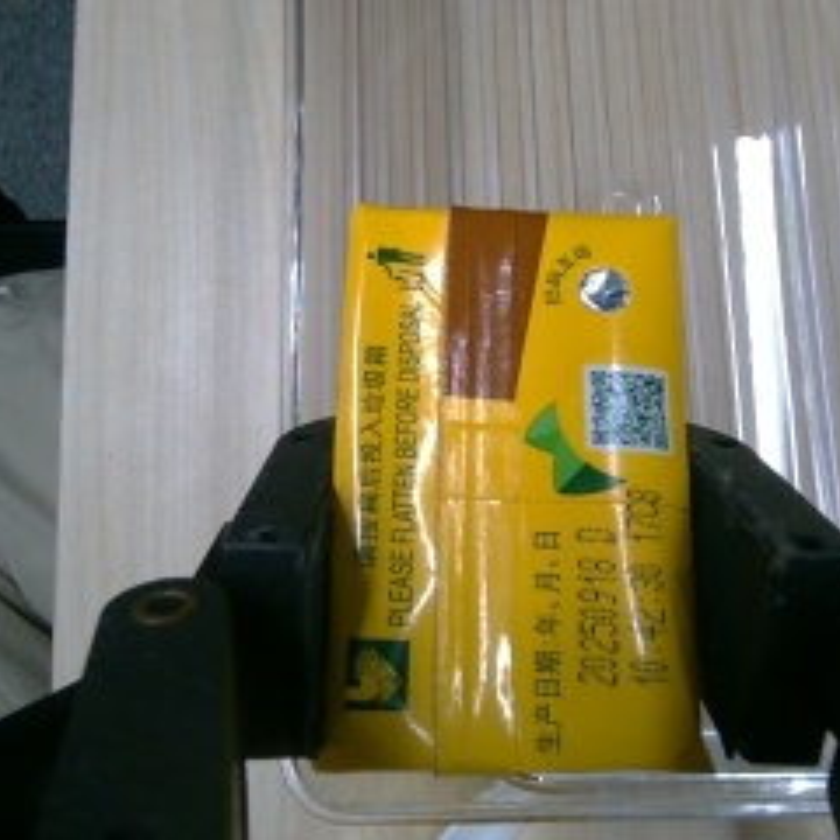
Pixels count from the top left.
Tell me the distance from the viewpoint to the yellow carton at <509, 568>.

70 millimetres, roughly.

How much length does the yellow carton at <509, 568> have?

Around 55 millimetres long.

Tell me how wide the yellow carton at <509, 568> is.

Something like 34 millimetres.

